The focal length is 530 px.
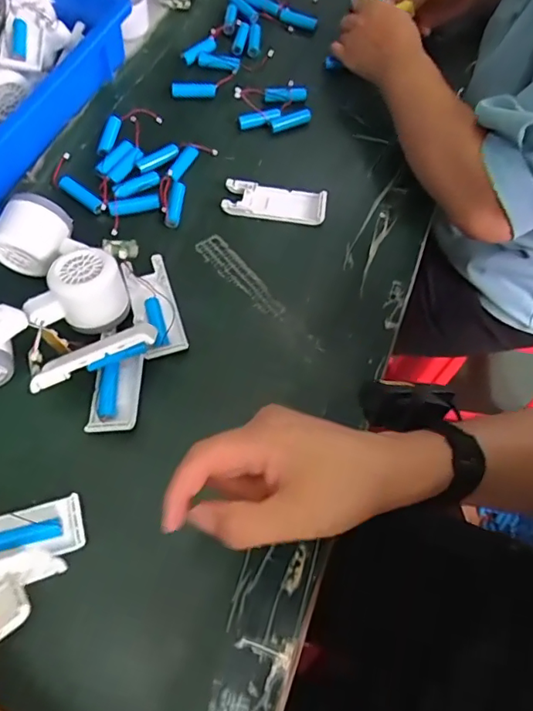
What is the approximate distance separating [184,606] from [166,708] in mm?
68

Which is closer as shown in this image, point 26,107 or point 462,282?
point 26,107

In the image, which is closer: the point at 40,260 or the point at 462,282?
the point at 40,260

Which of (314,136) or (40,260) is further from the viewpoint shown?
(314,136)

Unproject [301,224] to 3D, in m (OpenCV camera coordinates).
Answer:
(0.036, -0.135, 0.545)

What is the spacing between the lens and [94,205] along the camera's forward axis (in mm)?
532

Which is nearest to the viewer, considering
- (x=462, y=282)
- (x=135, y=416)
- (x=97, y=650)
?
(x=97, y=650)

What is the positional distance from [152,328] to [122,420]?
0.268ft

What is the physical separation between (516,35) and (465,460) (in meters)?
0.47

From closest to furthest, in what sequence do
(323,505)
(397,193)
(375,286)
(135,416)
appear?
1. (323,505)
2. (135,416)
3. (375,286)
4. (397,193)

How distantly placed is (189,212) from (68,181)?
0.12 meters

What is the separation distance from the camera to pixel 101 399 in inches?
16.89

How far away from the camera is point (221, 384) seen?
1.515ft

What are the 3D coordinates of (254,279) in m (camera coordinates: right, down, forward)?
(-0.012, -0.073, 0.508)

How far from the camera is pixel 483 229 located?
0.50 meters

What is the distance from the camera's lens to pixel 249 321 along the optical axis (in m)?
0.49

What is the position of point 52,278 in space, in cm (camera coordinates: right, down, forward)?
(-17.7, -6.4, 43.6)

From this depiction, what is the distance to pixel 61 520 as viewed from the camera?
15.43 inches

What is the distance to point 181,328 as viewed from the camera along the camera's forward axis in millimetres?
472

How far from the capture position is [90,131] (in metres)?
0.59

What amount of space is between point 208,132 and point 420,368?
61.3cm

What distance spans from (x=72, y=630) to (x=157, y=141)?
1.575ft

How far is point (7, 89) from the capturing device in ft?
1.81
